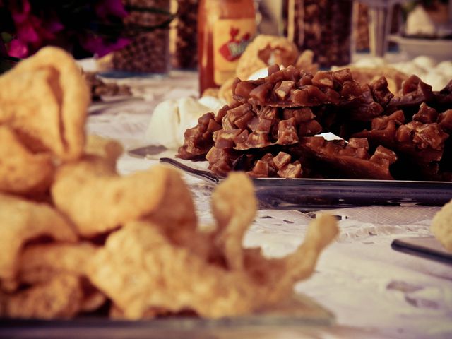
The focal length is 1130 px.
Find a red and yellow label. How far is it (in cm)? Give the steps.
Pixel: (230, 45)
Opposite edges: (216, 83), (240, 19)
Apparent span = sqrt((240 - 216)^2 + (83 - 19)^2) = 68 px
Physical span: about 6.5 cm
Distance from the camera = focal length * physical span / apparent span = 1130 * 6.5 / 68 = 108.0 cm
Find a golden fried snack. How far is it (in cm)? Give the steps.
Pixel: (194, 272)
Opposite edges: (90, 279), (334, 236)
Apparent span = sqrt((334 - 90)^2 + (279 - 236)^2) = 248 px
Physical span: about 11.7 cm
Distance from the camera = focal length * physical span / apparent span = 1130 * 11.7 / 248 = 53.3 cm
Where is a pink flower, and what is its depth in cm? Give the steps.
Pixel: (103, 45)
Opposite edges: (82, 45), (129, 42)
Apparent span = sqrt((129 - 82)^2 + (45 - 42)^2) = 47 px
Physical span: about 4.4 cm
Distance from the camera = focal length * physical span / apparent span = 1130 * 4.4 / 47 = 105.8 cm
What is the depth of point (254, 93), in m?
0.718
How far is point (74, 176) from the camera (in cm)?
54.6
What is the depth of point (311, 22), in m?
1.291
